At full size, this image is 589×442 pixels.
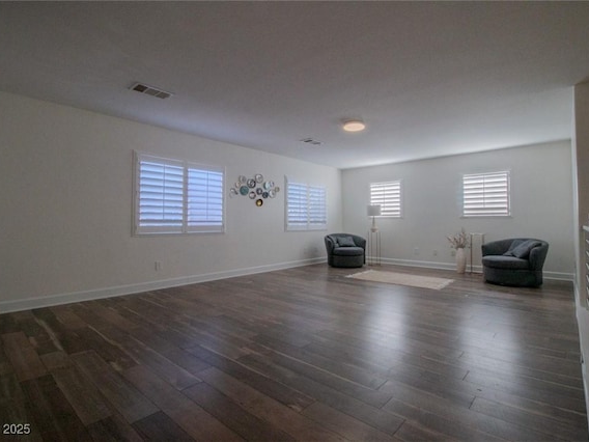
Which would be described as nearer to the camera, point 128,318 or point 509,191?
point 128,318

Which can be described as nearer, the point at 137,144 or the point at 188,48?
the point at 188,48

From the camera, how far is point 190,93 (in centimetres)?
357

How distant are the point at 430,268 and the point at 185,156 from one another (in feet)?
18.2

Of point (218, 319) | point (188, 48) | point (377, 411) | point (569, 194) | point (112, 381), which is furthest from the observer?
point (569, 194)

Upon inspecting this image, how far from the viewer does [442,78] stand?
309 cm

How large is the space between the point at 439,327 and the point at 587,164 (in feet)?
7.65

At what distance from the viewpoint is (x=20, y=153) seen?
146 inches

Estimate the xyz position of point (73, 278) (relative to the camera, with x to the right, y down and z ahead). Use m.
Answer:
(-2.87, 0.75, 4.07)

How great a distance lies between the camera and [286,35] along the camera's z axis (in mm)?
2435

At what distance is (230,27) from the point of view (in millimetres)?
2355

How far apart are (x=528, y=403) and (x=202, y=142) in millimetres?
5363

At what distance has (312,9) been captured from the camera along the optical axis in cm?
213

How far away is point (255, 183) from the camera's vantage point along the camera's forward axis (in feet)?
20.7

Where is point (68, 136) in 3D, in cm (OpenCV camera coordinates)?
(-292, -110, 407)

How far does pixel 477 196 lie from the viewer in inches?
247

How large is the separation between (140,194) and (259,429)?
404cm

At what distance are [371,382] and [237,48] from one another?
280 centimetres

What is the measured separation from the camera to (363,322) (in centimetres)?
317

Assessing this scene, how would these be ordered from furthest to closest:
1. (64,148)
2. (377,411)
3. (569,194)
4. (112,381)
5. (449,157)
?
(449,157) → (569,194) → (64,148) → (112,381) → (377,411)

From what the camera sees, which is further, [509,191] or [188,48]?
[509,191]

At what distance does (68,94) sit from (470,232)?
7.10 meters

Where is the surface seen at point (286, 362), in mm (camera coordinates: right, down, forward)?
(-55, 1068, 2308)
